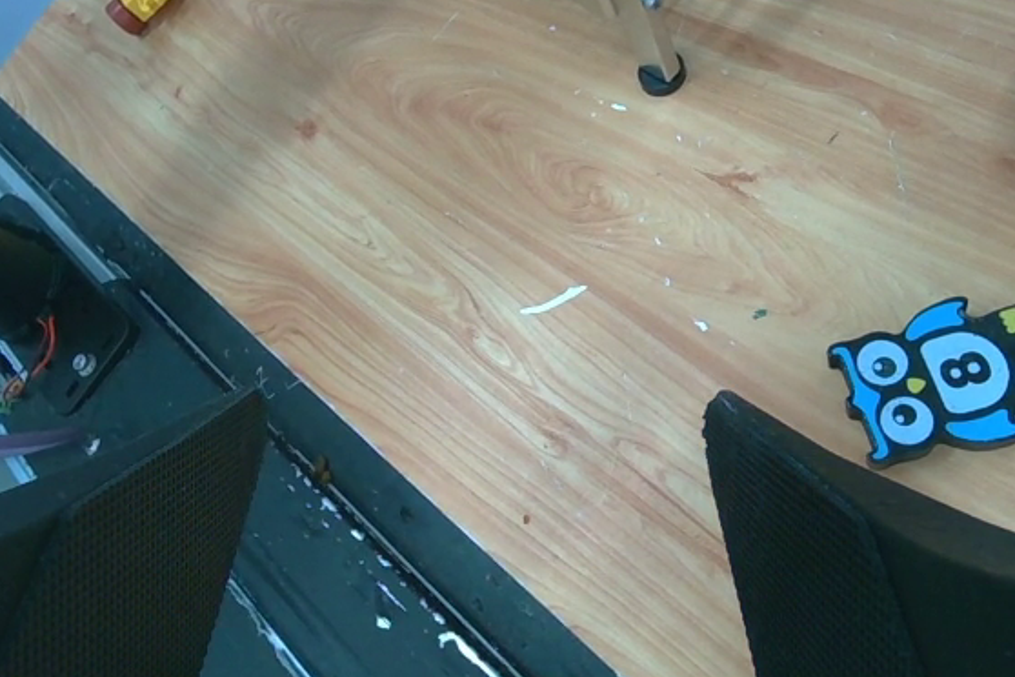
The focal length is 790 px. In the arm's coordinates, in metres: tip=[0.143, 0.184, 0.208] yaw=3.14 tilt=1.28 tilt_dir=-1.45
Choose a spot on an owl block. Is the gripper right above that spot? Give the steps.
Owl block: at (946, 379)
Going straight down, the gripper lands at: (685, 523)
Offset right in the image ~ 0.102 m
Offset up in the image ~ 0.044 m
Image right, in the arm's axes = (cos(yaw), sin(yaw)) = (cos(3.14), sin(3.14)) = (-1.000, 0.002)
Image up, in the arm's axes = (-sin(yaw), cos(yaw)) = (-0.002, -1.000)
Move = offset right * image right + offset up * image up = 0.102 * (-1.000, 0.002) + 0.044 * (-0.002, -1.000) = (-0.102, -0.044) m
Goal = tip + move = (0.143, 0.184) + (-0.102, -0.044) = (0.041, 0.140) m
Distance to move = sqrt((-0.102)**2 + (-0.044)**2) = 0.111 m
Lined up (within 0.02 m)? 0.111 >= 0.02, so no
